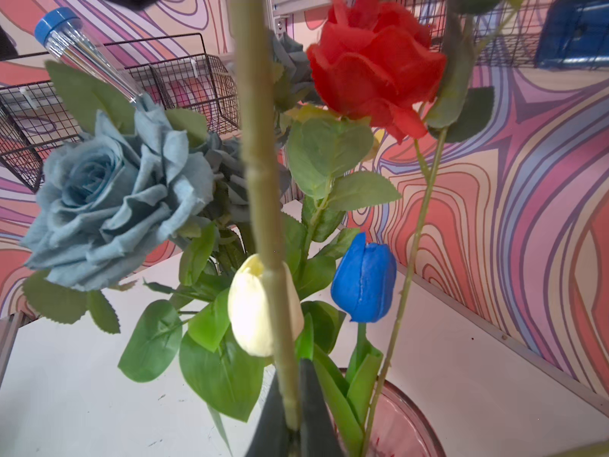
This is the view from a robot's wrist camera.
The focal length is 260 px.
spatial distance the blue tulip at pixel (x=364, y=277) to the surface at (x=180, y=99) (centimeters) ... 56.7
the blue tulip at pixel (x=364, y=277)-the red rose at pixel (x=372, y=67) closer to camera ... red rose
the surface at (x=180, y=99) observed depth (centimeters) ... 53.4
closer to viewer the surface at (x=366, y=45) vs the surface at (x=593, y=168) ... surface at (x=366, y=45)
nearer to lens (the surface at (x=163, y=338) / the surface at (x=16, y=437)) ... surface at (x=163, y=338)
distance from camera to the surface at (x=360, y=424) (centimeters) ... 16.1
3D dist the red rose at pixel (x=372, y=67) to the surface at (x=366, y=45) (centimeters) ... 0.9
